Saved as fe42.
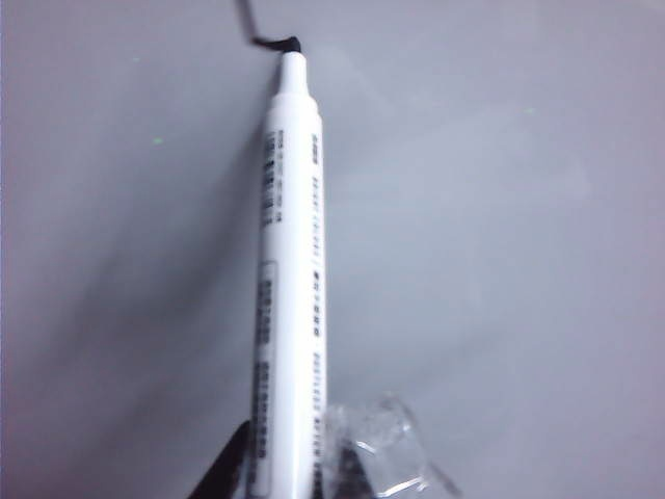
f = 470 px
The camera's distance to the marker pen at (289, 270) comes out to 4 in.
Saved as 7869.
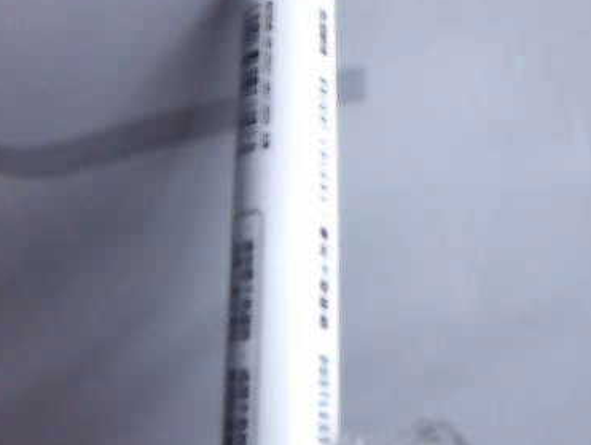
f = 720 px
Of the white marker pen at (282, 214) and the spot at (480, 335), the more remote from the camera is the spot at (480, 335).
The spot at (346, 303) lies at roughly 7 in from the camera.
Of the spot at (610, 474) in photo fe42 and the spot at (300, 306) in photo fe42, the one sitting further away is the spot at (610, 474) in photo fe42.
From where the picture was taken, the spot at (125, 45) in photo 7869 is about 6 in away.
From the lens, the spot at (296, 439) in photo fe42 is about 3 in away.
